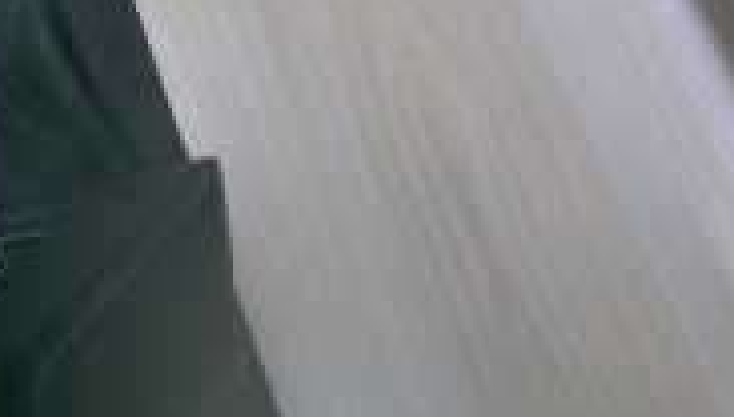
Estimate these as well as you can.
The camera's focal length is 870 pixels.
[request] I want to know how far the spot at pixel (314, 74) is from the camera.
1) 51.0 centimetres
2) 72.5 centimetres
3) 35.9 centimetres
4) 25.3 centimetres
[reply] 4
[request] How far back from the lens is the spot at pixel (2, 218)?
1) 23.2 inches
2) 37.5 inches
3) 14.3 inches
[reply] 3
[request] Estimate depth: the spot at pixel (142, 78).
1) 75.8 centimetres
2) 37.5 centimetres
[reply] 2
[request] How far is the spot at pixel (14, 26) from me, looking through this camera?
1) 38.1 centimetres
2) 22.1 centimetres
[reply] 1
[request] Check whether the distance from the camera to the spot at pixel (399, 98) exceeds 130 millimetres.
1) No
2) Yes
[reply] 2
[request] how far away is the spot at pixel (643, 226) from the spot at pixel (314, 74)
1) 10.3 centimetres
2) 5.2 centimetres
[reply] 1
